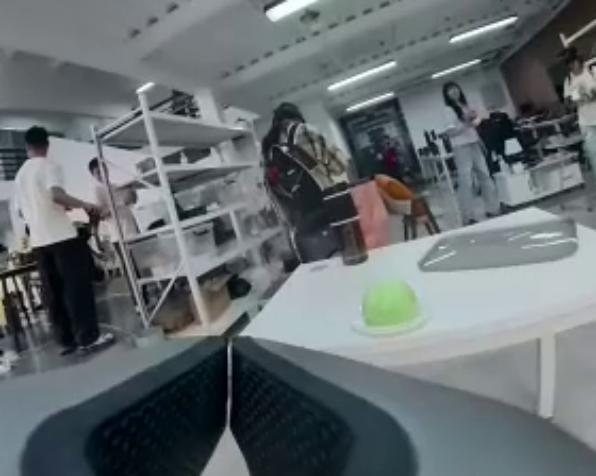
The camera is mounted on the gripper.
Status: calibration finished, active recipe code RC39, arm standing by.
Estimate the distance from the camera to the surface at (x=282, y=134).
180 cm.

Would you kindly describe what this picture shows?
A gripper faces a white table holding a rounded bright green item, a dark cylindrical object and a flat grey item, with several people and a shelving unit in a large, brightly lit room behind it.

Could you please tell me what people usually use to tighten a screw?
A screwdriver

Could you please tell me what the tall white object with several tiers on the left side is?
A shelving unit

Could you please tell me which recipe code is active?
RC39

What's the distance from my viewpoint to the spot at pixel (x=386, y=307)?
58 cm.

